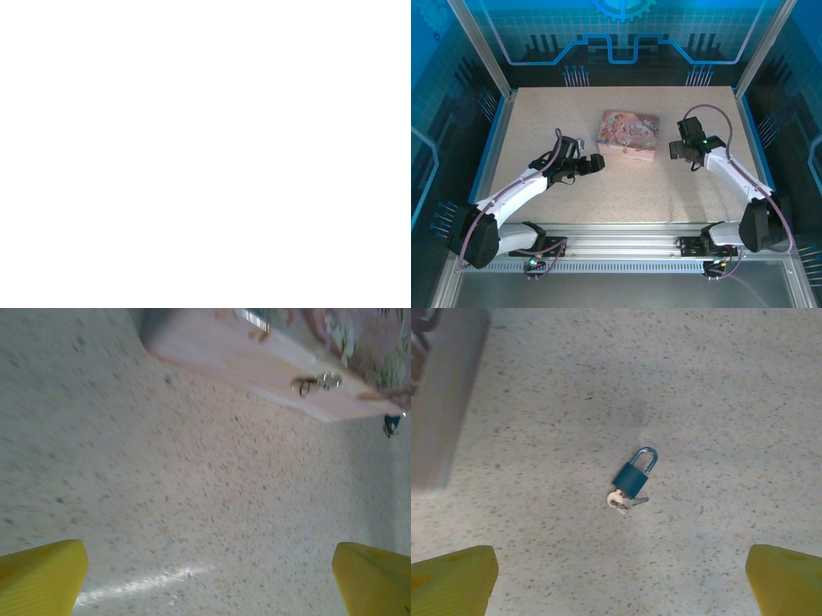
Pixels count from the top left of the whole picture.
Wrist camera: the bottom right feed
Which direction, left or right, aligns the end effector with the padlock at (635, 476)?
right
lateral/vertical alignment correction for the pink tin at (443, 404)
124 mm left, then 33 mm up
Tell me whether the jaws would still fall short of the padlock at (635, 476) once pushed 200 mm along their axis.
no
How far forward along the gripper's pointing direction does the pink tin at (443, 404) sit relative to the gripper's fingertips?
approximately 106 mm
